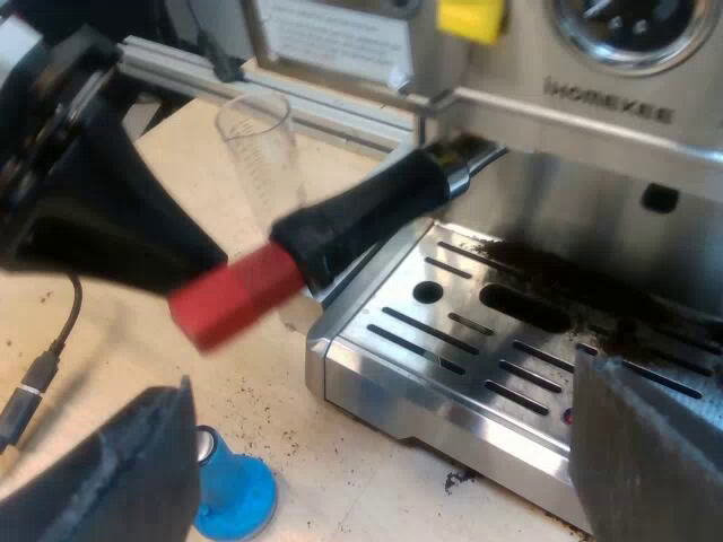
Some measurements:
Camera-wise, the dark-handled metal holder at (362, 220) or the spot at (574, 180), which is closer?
the dark-handled metal holder at (362, 220)

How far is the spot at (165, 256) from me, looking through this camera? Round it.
0.25 metres

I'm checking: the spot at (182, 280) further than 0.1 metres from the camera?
yes

